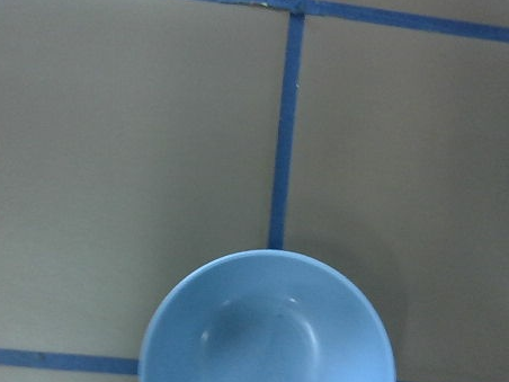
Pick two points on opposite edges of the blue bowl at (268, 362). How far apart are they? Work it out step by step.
Actual span ≈ 13.6 cm
Opposite edges: (140, 375), (394, 375)
Apparent span = 394 − 140 = 254 px
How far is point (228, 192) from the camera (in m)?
0.330
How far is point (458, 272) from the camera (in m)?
0.340
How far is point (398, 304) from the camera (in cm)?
33.7
